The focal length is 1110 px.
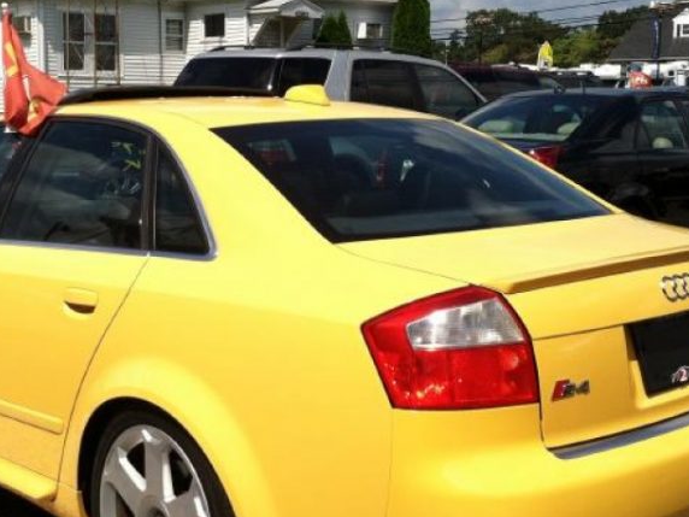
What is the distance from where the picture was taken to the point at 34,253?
3670 mm

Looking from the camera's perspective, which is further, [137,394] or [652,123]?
[652,123]

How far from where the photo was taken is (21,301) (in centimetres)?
358

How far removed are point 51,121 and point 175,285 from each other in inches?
49.5

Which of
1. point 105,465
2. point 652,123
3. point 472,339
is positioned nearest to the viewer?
point 472,339

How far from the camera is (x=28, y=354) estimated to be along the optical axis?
3524 mm

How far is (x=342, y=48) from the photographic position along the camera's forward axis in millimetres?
11931

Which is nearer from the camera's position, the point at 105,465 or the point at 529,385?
the point at 529,385

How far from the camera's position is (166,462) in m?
3.07

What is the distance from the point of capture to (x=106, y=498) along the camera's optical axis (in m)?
3.29

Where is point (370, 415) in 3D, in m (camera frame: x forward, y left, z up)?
(2.63, -0.06, -0.37)

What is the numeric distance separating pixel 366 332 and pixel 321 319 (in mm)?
135

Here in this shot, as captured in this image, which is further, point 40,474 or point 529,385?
point 40,474

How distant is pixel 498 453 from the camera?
264cm

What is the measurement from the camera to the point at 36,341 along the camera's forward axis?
3.49 m

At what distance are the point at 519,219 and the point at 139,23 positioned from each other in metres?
28.1

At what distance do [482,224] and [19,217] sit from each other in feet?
5.42

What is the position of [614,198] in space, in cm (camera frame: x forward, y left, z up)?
(855, -206, 46)

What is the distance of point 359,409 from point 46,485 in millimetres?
1362

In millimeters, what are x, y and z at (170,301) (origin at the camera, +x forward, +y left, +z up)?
(3090, 487, -121)

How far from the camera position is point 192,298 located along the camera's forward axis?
3.04m

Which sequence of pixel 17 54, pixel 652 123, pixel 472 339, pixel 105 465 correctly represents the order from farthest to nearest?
pixel 652 123, pixel 17 54, pixel 105 465, pixel 472 339

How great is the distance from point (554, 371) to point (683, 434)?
0.50m
